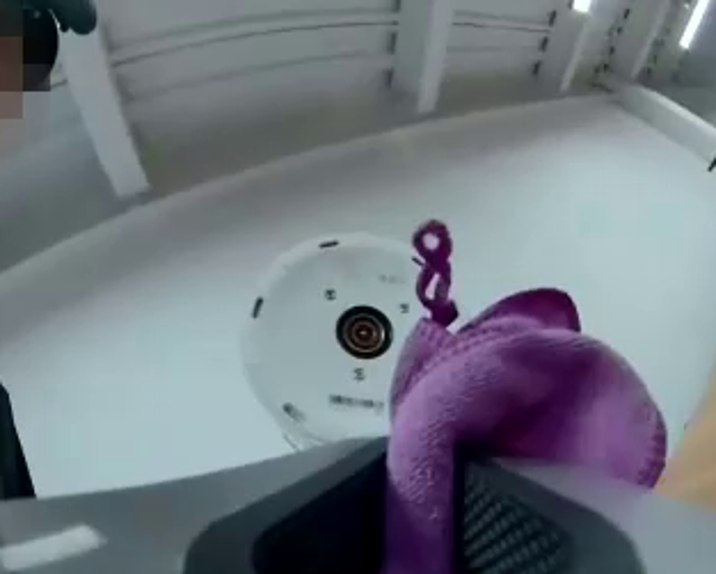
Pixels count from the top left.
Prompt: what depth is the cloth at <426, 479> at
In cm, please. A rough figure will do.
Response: 8 cm

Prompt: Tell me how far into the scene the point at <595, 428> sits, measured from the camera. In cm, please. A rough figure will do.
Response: 8 cm

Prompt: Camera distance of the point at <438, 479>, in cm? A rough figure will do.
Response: 8 cm

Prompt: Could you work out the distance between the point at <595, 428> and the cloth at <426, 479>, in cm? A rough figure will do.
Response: 5 cm

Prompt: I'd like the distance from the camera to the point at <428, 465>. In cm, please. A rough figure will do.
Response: 9 cm

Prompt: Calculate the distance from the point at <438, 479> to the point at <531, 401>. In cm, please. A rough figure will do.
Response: 3 cm

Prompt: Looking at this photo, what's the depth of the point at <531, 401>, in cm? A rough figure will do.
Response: 9 cm

